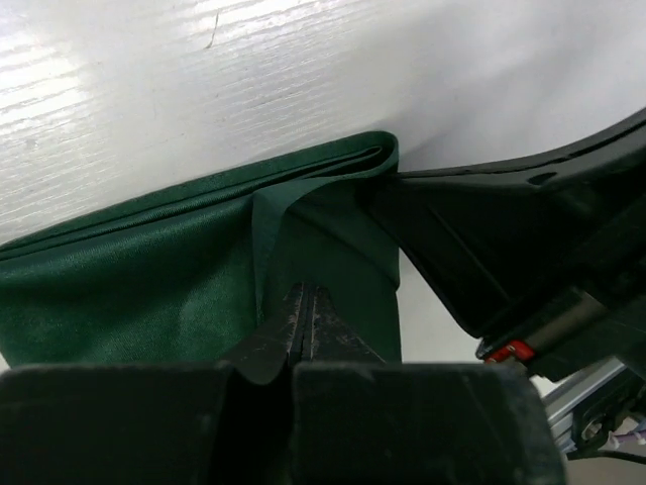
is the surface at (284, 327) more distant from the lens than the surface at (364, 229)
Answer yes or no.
no

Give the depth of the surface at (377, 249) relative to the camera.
7.8 inches

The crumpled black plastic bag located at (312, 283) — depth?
I don't see any crumpled black plastic bag in this image.

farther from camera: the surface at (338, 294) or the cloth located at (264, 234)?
the surface at (338, 294)

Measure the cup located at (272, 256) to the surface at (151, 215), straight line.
No cup in view, so I can't say.

